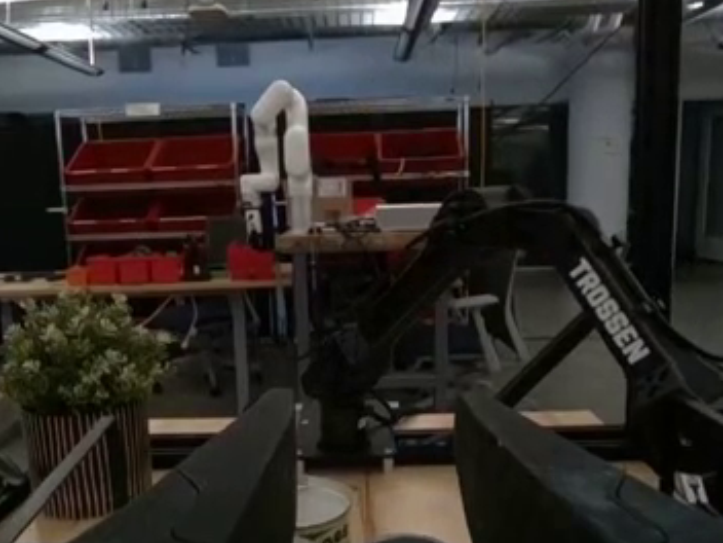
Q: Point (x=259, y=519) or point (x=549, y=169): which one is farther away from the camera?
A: Point (x=549, y=169).
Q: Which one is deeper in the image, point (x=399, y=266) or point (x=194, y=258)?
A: Point (x=194, y=258).
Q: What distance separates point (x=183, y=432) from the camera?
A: 0.88 meters.
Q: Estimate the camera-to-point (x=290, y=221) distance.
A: 2.74 meters.
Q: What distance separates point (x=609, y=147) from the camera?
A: 5.20 meters.
